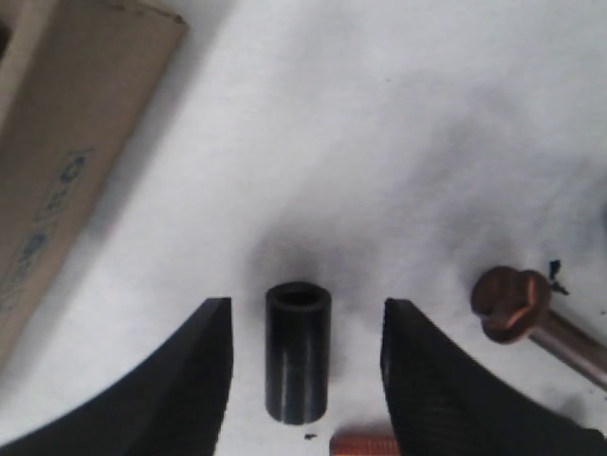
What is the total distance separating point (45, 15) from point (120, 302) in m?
0.090

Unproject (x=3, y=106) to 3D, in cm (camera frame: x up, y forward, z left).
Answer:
(1.5, 7.0, 4.4)

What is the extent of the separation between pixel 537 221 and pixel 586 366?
0.038m

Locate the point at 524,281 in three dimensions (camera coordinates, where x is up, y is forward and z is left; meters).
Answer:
(-0.018, 0.112, -0.052)

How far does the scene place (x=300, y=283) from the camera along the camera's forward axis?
0.425 ft

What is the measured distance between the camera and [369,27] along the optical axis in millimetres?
111

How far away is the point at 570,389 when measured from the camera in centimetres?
12.9

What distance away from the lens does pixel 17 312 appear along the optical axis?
12.4 cm

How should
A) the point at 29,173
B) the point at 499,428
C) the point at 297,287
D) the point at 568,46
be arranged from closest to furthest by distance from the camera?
the point at 499,428 < the point at 29,173 < the point at 568,46 < the point at 297,287

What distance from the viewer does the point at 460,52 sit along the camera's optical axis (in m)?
0.111

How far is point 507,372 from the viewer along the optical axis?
130mm

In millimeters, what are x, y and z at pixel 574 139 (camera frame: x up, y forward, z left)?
(16, 112, -64)

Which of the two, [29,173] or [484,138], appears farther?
[484,138]

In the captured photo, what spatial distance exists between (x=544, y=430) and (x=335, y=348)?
0.073 metres

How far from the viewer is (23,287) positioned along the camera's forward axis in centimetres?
11.7

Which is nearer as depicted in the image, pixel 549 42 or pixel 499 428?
pixel 499 428

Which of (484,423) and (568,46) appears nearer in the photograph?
(484,423)

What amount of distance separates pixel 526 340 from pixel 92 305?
0.122 m

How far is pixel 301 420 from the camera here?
4.71 inches

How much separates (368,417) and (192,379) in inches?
3.02

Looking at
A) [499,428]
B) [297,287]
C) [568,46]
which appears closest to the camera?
[499,428]

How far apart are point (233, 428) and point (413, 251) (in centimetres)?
7.8

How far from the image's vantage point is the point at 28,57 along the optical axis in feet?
0.222
